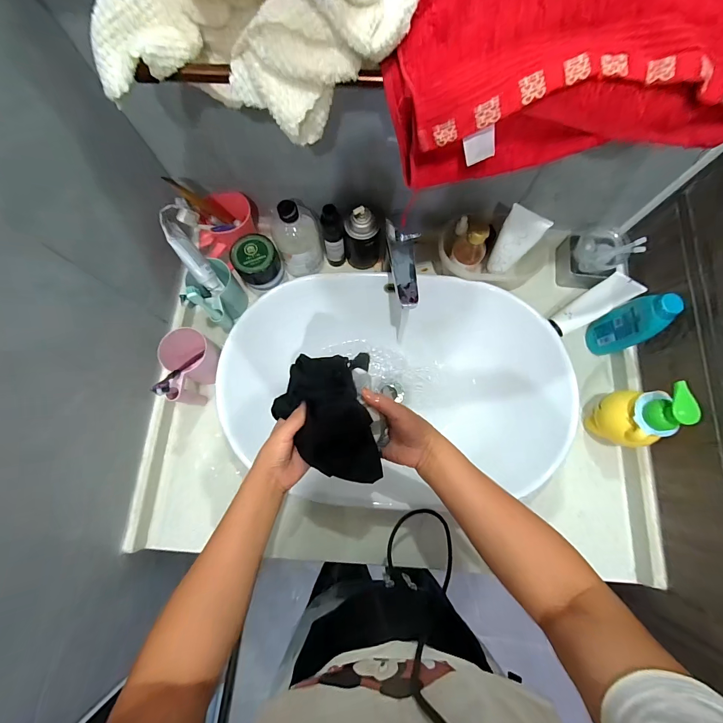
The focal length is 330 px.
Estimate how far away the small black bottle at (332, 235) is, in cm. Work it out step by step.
Opposite edges: (329, 204), (337, 266)
True size ≈ 11.4 cm
Size in the image = √((337 - 329)² + (266 - 204)²) = 63 px
Distance from the camera = focal length × true size / size in the image = 330 × 11.4 / 63 = 59.7 cm
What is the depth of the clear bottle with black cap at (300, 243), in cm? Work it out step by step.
Opposite edges: (286, 199), (306, 276)
True size ≈ 13.8 cm
Size in the image = √((306 - 286)² + (276 - 199)²) = 80 px
Distance from the camera = focal length × true size / size in the image = 330 × 13.8 / 80 = 56.9 cm
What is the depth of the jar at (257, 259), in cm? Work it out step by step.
Opposite edges: (243, 236), (271, 288)
True size ≈ 10.3 cm
Size in the image = √((271 - 243)² + (288 - 236)²) = 59 px
Distance from the camera = focal length × true size / size in the image = 330 × 10.3 / 59 = 57.6 cm
